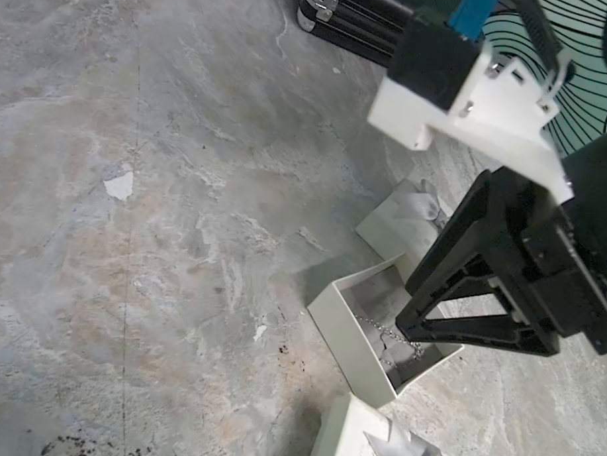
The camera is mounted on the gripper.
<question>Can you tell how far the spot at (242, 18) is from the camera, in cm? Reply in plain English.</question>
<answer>Along the camera's viewing axis, the spot at (242, 18) is 41.2 centimetres out.</answer>
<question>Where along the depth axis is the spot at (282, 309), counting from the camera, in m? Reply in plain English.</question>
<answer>From the lens, the spot at (282, 309) is about 0.272 metres away.</answer>
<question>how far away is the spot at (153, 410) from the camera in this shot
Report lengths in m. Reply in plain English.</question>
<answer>In camera coordinates, the spot at (153, 410) has a depth of 0.213 metres.</answer>
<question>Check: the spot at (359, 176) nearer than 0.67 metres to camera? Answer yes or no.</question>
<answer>yes</answer>
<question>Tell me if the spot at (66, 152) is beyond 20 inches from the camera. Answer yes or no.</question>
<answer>no</answer>
